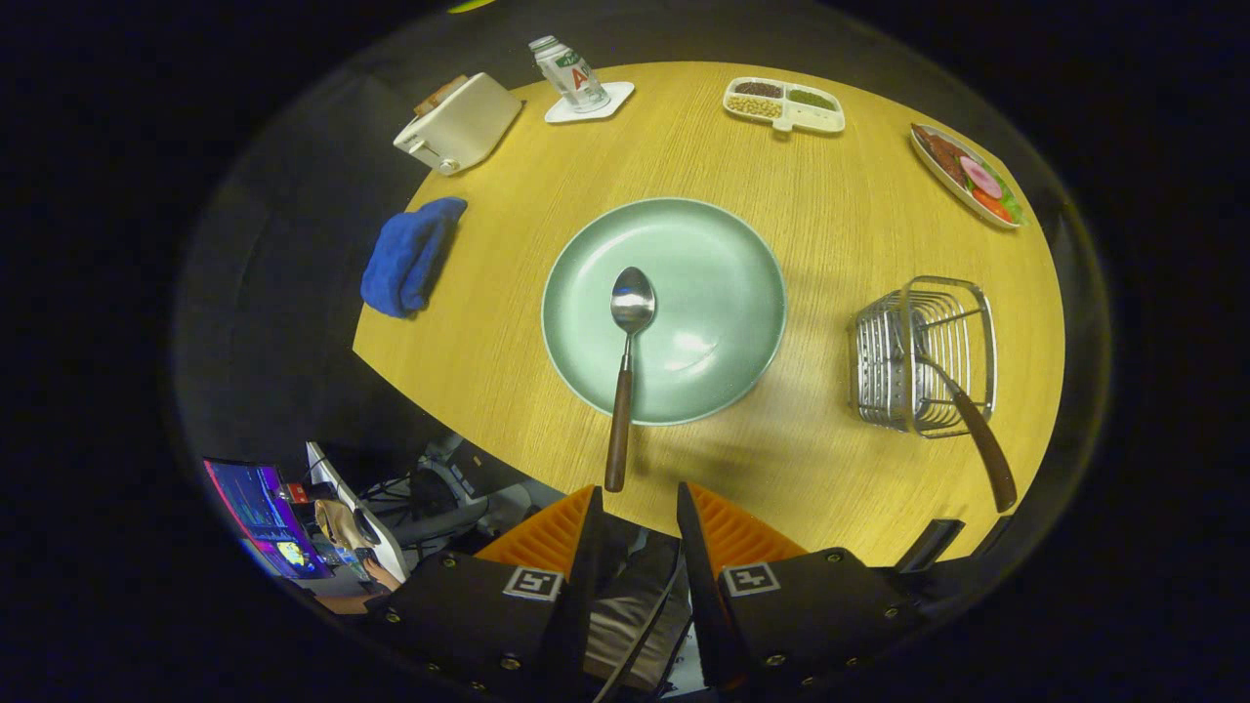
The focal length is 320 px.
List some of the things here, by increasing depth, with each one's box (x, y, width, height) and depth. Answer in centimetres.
light green plate: [542, 198, 244, 227]; 25.5 cm
utensil with brown handle: [604, 267, 51, 225]; 27.1 cm
blue towel: [360, 197, 107, 121]; 32.3 cm

